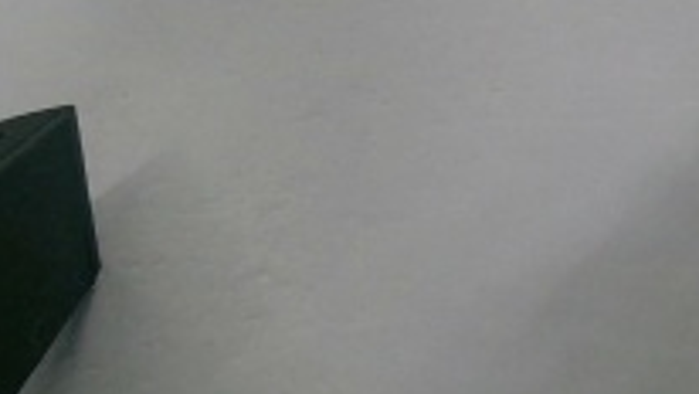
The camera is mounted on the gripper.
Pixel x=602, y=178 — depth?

104 mm

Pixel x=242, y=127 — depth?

108 mm

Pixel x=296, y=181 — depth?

105 mm

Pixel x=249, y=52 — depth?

113 mm

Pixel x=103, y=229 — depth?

103 mm

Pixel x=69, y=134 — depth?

85 mm

